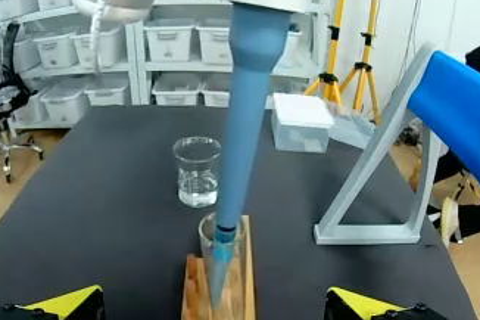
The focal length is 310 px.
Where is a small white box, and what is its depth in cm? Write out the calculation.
Location: (302, 123)
Opposite edges: (271, 121), (333, 125)
Size in pixels = √((333 − 271)² + (125 − 121)²) = 62 px
Physical size ≈ 11.5 cm
Depth = focal length × physical size ÷ size in pixels = 310 × 11.5 ÷ 62 = 57.5 cm
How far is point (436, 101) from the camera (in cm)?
22.0
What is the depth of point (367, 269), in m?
0.352
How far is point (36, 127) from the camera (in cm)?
212.0
